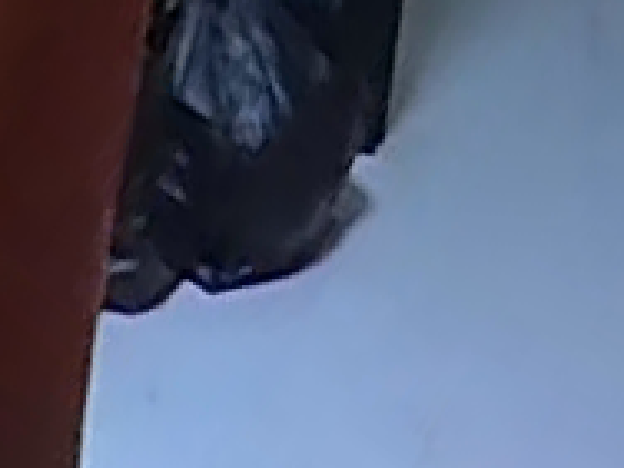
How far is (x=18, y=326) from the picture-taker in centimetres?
76.8

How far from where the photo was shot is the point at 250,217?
1.874 m

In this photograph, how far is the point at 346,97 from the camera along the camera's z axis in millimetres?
1943

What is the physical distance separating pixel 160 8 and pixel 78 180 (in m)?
1.068

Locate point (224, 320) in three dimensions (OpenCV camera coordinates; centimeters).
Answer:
(-8.9, 8.7, 188.9)

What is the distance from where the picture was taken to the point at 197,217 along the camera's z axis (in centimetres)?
185.0

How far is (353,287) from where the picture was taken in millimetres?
2052

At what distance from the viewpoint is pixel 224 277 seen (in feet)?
6.161

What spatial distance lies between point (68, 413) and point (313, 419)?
1.223m

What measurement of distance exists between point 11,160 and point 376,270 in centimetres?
132.6

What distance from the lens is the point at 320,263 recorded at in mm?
1959

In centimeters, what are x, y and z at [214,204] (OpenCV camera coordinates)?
(-9.7, -3.0, 185.3)

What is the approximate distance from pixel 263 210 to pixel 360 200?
0.500 feet

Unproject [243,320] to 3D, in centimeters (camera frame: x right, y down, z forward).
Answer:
(-6.9, 8.8, 190.5)

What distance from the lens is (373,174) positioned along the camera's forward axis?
6.749ft

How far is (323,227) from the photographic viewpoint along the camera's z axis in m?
1.934

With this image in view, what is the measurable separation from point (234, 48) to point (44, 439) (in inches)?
43.15
